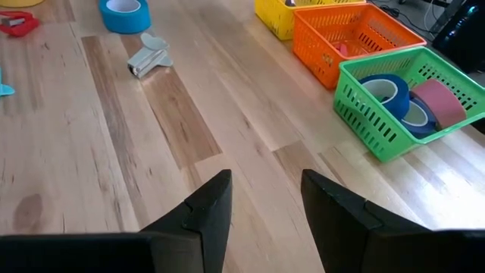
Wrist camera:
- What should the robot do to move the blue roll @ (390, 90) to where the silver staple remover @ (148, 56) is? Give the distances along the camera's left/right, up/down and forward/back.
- left 26.9 cm, up 3.9 cm, forward 0.4 cm
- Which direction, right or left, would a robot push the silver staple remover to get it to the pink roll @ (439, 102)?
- right
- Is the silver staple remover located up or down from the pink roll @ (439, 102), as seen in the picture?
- up
